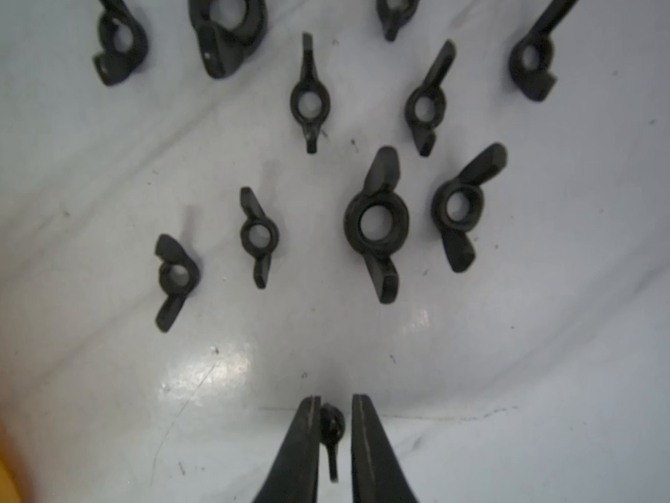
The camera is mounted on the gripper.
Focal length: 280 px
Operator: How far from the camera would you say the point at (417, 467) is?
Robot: About 11.0 cm
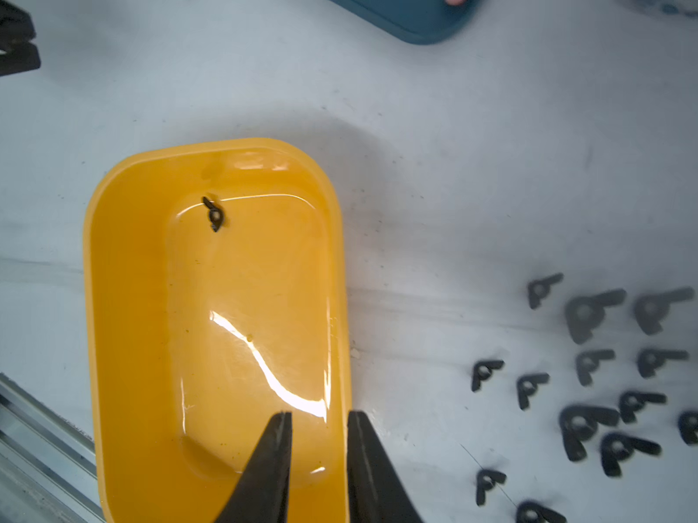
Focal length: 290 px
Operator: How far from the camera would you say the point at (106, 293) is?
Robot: About 18.0 cm
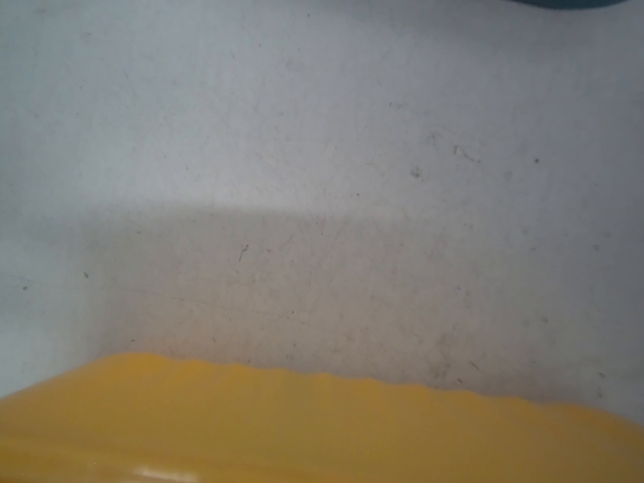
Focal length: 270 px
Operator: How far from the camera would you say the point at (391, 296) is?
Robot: About 10.2 cm
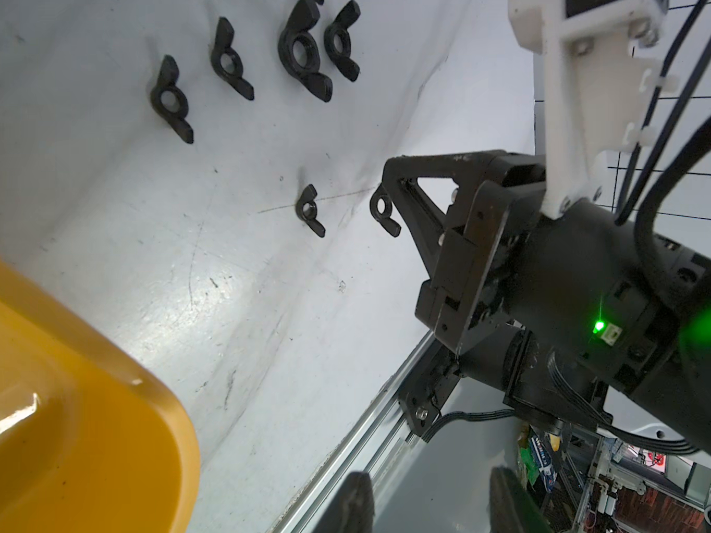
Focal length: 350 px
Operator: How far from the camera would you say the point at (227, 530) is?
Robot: About 21.8 cm
